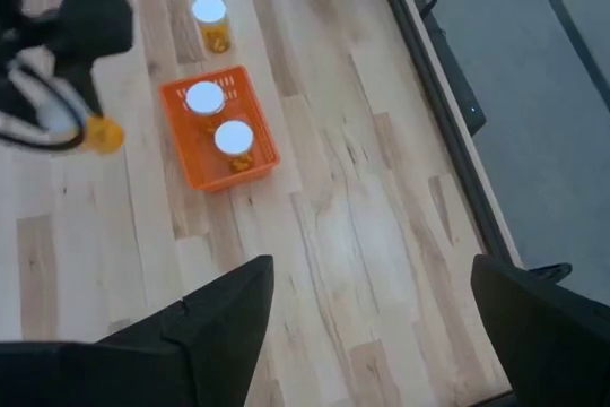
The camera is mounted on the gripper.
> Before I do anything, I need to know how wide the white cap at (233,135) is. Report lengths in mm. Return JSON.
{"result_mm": 45}
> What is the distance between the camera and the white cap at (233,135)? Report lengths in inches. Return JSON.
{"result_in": 17.4}
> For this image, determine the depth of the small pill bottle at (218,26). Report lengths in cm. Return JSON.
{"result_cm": 50.4}
